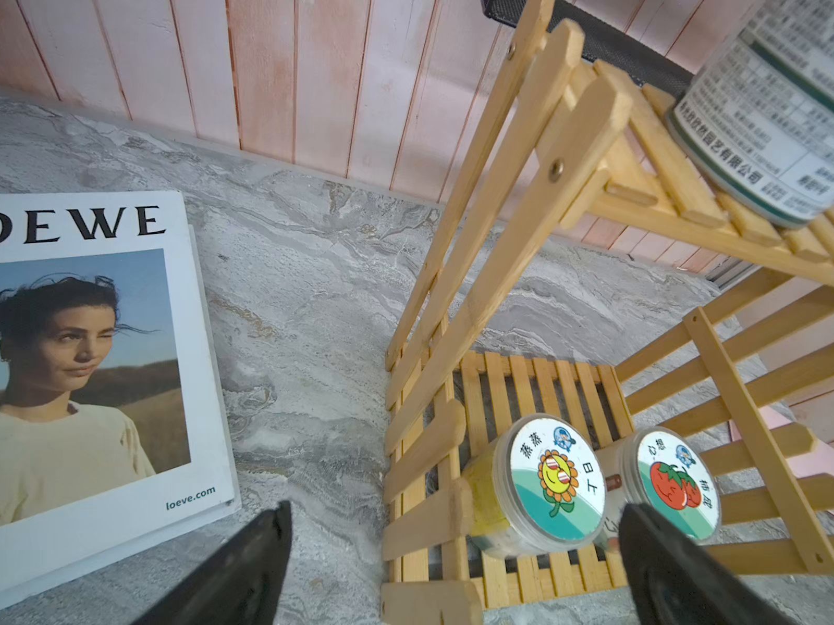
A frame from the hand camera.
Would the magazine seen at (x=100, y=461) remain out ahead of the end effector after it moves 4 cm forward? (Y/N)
Y.
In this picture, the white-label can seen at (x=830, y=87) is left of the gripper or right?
Right, I think.
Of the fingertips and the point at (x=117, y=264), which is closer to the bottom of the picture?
The fingertips are closer to the bottom edge than the point at (x=117, y=264).
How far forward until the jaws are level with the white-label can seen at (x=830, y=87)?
The white-label can seen at (x=830, y=87) is 6.1 cm ahead.
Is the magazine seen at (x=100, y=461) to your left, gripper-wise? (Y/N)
Y.
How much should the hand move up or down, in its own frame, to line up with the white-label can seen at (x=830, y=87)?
The TCP, moving up or down in the tool frame to center on the white-label can seen at (x=830, y=87), needs to go 9.9 cm up.
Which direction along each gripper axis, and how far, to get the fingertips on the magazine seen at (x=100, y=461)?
The hand-frame displacement from the fingertips to the magazine seen at (x=100, y=461) is 21.4 cm left, 7.9 cm down and 9.0 cm forward.
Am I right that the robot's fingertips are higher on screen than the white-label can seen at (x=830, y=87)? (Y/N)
N.
